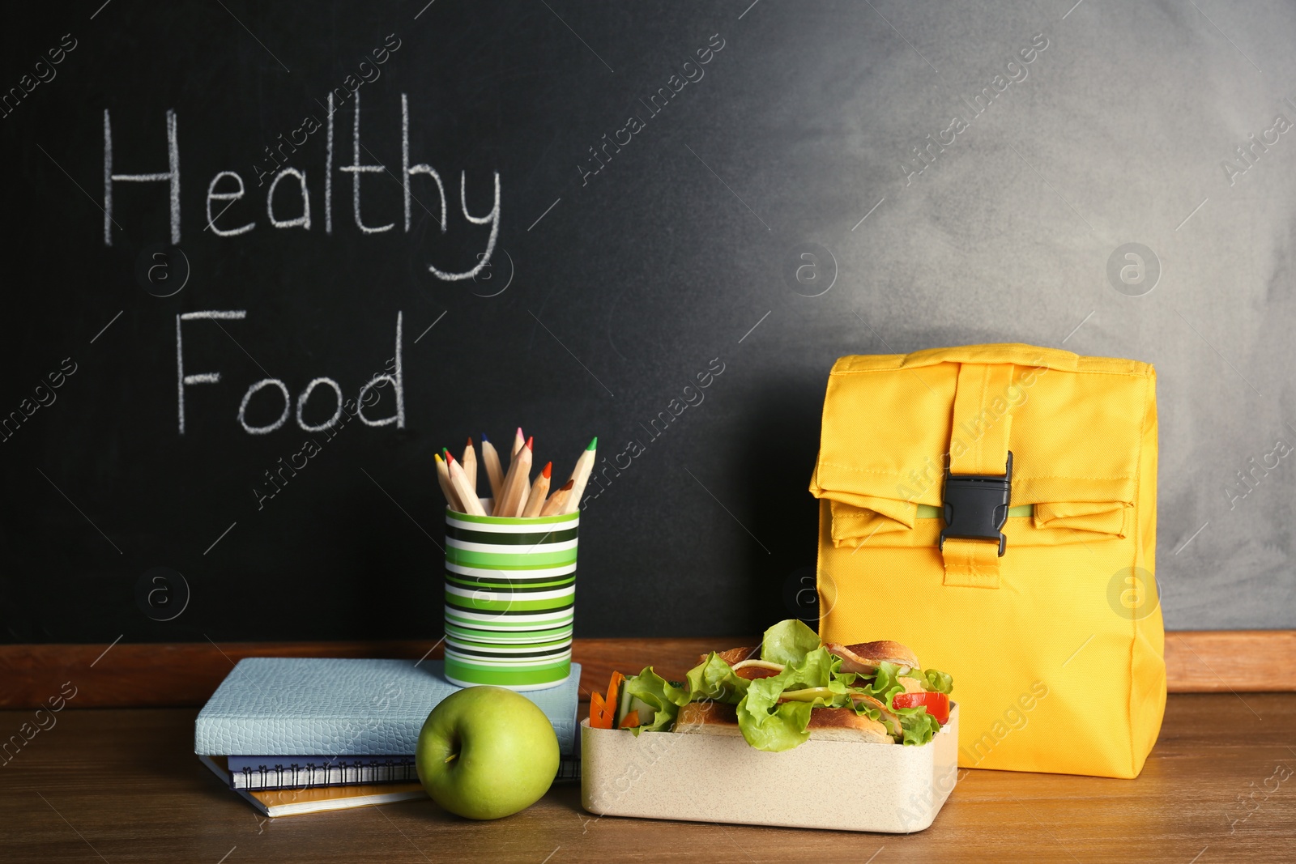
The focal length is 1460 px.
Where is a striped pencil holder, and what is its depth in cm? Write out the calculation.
Position in the image: (509, 598)
Edge pixels: (507, 687), (512, 518)
Size in the image = √((512 − 507)² + (687 − 518)²) = 169 px
Physical size ≈ 9.4 cm
Distance = focal length × physical size ÷ size in the image = 1460 × 9.4 ÷ 169 = 81.2 cm
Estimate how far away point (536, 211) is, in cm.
94.4
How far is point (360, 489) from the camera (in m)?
0.943
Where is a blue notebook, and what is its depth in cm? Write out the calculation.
Position in the image: (343, 706)
Edge pixels: (198, 714), (577, 699)
Size in the image = √((577 − 198)² + (714 − 699)²) = 379 px
Physical size ≈ 20.1 cm
Distance = focal length × physical size ÷ size in the image = 1460 × 20.1 ÷ 379 = 77.4 cm
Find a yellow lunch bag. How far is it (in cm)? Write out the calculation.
Position in the image: (1001, 543)
Edge pixels: (915, 352), (1110, 776)
Size in the image = √((1110 − 915)² + (776 − 352)²) = 467 px
Physical size ≈ 25.7 cm
Distance = focal length × physical size ÷ size in the image = 1460 × 25.7 ÷ 467 = 80.3 cm
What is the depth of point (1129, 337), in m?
0.956
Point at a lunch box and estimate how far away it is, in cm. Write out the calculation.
Position in the image: (768, 780)
Edge pixels: (581, 775), (954, 783)
Size in the image = √((954 − 581)² + (783 − 775)²) = 373 px
Physical size ≈ 18.5 cm
Distance = focal length × physical size ÷ size in the image = 1460 × 18.5 ÷ 373 = 72.4 cm
